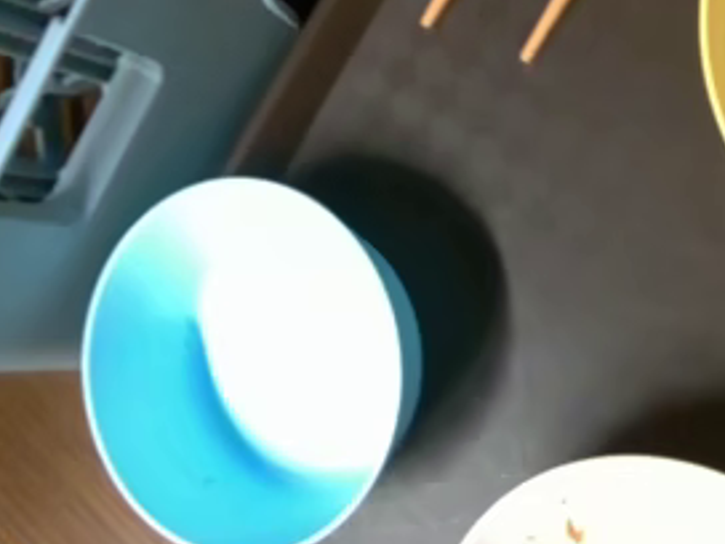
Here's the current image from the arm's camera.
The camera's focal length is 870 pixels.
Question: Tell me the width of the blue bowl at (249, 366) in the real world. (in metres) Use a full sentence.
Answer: Edge to edge, the blue bowl at (249, 366) spans 0.114 m.

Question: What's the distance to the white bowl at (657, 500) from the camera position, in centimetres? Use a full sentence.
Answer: Looking through the camera, the white bowl at (657, 500) is about 23.8 cm away.

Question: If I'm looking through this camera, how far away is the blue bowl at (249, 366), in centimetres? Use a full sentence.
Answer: The blue bowl at (249, 366) is at a depth of 32.2 cm.

